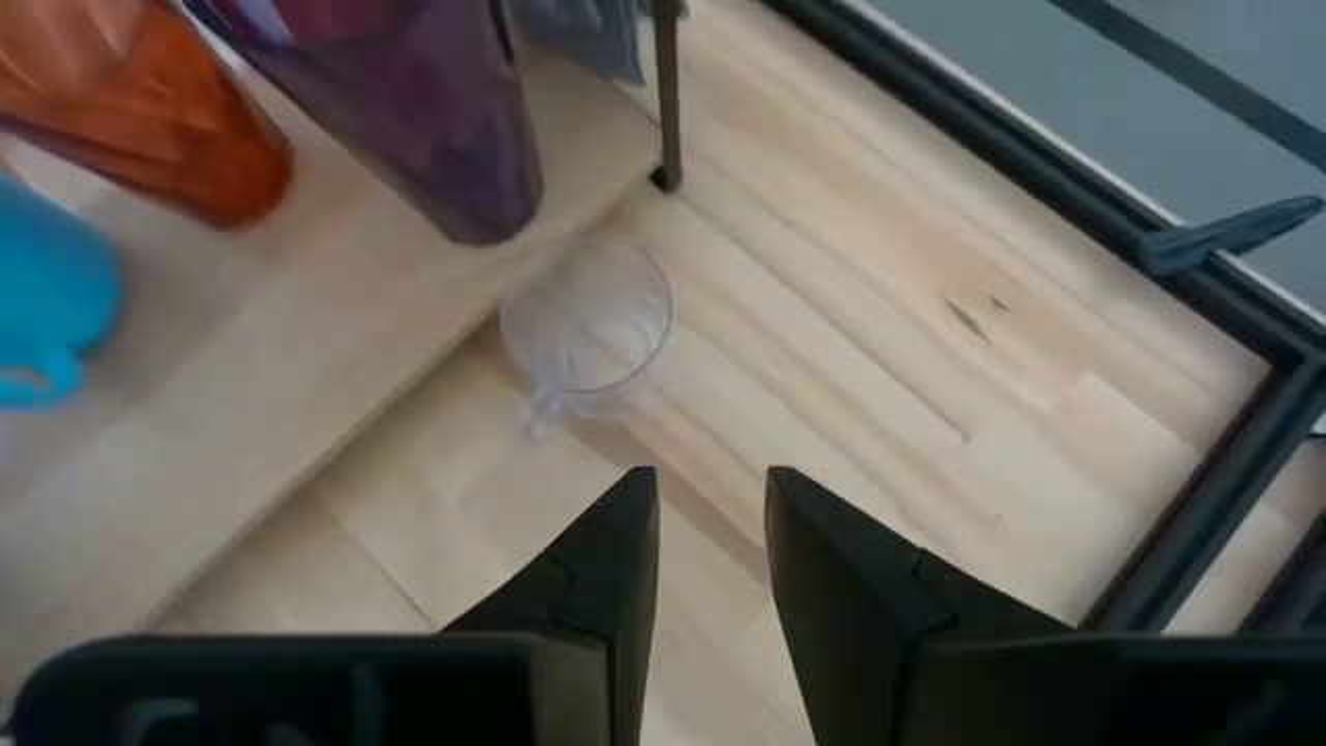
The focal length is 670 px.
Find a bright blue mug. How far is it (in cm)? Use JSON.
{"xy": [63, 291], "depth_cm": 30.6}
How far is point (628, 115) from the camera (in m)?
0.354
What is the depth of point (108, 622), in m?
0.305
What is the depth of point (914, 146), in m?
0.392
